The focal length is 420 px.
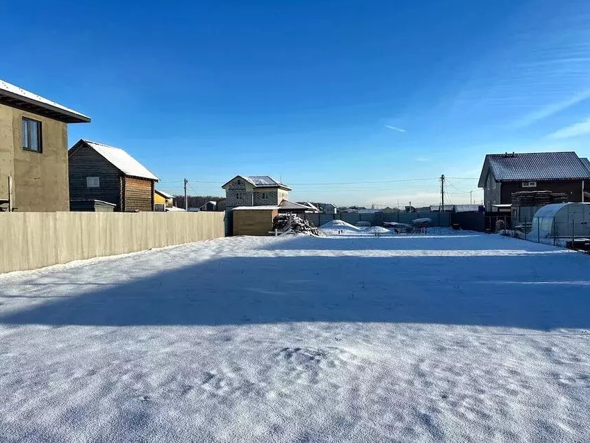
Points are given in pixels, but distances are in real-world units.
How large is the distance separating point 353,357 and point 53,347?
137 inches

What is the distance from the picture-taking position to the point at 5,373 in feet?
13.5

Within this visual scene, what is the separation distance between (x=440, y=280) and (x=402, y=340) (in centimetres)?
511

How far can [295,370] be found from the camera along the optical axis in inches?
167

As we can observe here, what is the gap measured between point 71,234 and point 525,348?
12.4m

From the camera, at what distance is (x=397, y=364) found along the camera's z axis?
444 centimetres

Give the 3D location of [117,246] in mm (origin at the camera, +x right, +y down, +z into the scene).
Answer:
(-6422, 915, 15389)

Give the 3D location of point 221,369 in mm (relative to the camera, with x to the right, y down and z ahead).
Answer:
(-742, 1494, 4267)

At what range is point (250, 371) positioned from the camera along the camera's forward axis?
166 inches

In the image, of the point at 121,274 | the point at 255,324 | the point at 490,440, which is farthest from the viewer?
the point at 121,274

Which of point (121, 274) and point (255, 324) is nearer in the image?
point (255, 324)

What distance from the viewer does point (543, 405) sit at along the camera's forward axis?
346cm

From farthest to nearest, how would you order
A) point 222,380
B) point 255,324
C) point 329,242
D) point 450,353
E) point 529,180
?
point 529,180 → point 329,242 → point 255,324 → point 450,353 → point 222,380

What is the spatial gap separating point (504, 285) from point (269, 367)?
7.05m

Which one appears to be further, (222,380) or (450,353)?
(450,353)

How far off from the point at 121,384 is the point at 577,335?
5557 millimetres

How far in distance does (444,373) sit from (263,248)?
15.3m

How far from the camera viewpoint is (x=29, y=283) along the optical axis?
365 inches

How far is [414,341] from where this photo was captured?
5.32m

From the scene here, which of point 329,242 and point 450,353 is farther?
point 329,242

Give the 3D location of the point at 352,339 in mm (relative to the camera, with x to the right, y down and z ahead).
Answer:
(729, 1494, 5339)

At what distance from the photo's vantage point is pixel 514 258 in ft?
48.3

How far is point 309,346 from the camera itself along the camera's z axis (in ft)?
16.5
